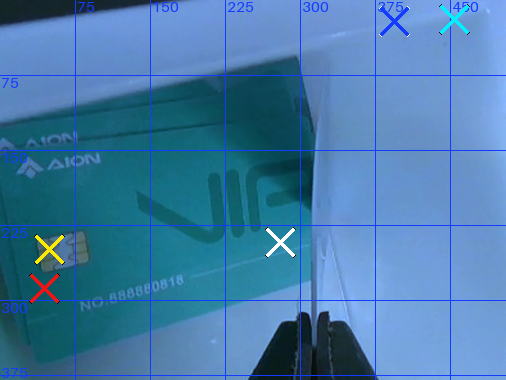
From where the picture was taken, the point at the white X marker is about 158 millimetres away.
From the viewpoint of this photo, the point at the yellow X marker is 130 millimetres away.
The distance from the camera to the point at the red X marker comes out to 131 millimetres.
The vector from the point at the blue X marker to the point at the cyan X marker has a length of 17 millimetres.
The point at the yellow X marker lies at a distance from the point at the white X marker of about 65 millimetres.
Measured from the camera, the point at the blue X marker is 83 millimetres away.
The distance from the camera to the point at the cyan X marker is 92 millimetres.
